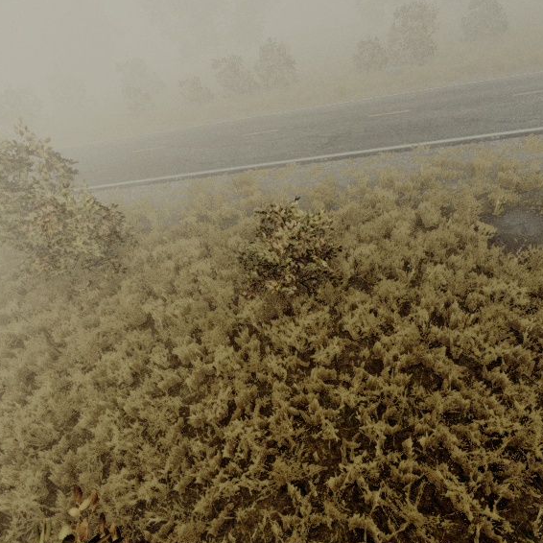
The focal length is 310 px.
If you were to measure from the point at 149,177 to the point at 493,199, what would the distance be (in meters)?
12.2

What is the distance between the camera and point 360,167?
34.9ft

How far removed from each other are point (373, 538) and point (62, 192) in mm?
8662

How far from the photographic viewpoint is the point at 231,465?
13.7 ft

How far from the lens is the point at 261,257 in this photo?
19.5 feet

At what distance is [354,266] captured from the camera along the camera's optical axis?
719 cm

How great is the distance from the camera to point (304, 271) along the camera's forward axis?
6.56m

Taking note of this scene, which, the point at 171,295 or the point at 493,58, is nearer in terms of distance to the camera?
the point at 171,295

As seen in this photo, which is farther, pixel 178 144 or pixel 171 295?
pixel 178 144

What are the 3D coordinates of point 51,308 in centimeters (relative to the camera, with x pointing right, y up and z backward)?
(-510, -86, -725)

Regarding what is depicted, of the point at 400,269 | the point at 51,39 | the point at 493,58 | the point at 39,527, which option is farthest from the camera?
the point at 51,39

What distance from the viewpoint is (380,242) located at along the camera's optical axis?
22.7ft

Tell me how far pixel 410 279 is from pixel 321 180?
5.33 metres

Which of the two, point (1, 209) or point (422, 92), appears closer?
point (1, 209)

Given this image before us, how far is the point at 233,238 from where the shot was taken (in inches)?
311

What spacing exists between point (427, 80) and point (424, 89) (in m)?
1.77

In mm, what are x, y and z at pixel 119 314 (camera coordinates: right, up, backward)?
(-3437, -967, -7043)

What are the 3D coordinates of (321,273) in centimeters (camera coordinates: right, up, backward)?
(100, -5, -603)

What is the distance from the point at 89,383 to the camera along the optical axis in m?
5.46

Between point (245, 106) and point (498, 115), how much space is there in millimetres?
13895

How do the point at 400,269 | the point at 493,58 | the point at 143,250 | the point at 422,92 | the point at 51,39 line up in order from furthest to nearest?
1. the point at 51,39
2. the point at 493,58
3. the point at 422,92
4. the point at 143,250
5. the point at 400,269
